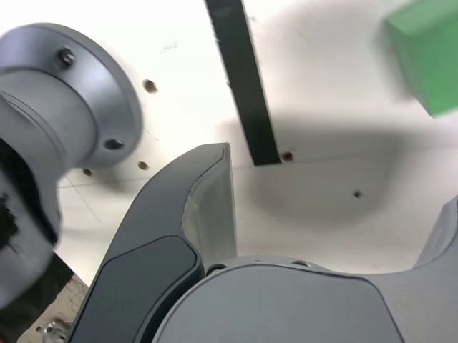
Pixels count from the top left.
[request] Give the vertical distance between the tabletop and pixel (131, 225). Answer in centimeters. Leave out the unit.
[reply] 11.9
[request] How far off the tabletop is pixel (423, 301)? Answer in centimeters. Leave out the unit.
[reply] 13.2
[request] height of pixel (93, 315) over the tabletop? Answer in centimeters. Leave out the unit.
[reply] 14.3
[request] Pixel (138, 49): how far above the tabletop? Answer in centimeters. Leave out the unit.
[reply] 0.0
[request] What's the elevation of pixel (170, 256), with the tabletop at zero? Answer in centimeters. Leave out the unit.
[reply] 12.7
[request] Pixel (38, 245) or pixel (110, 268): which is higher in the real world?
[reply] pixel (110, 268)
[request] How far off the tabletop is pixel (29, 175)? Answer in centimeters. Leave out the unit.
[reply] 8.0
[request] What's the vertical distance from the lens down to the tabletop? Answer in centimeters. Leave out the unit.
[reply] 16.5
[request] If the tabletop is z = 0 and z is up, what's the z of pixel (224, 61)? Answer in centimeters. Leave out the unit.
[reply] 0.0
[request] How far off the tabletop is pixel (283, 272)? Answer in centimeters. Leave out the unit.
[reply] 13.0
